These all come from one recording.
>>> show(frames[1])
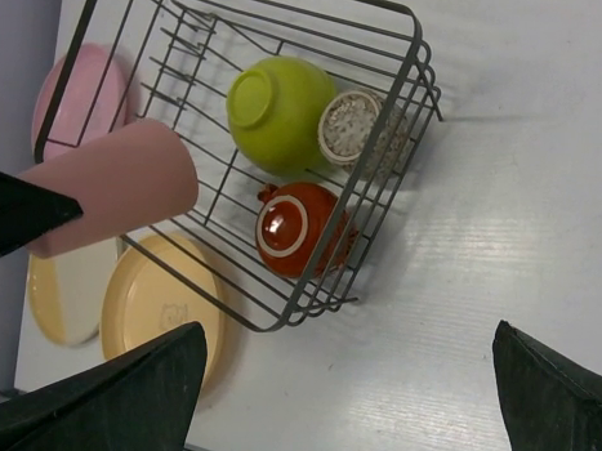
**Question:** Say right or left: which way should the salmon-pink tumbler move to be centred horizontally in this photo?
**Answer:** Right

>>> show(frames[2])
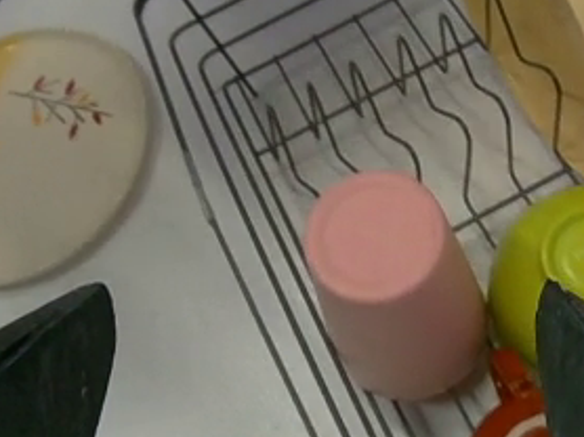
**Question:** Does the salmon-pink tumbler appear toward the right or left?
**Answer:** Right

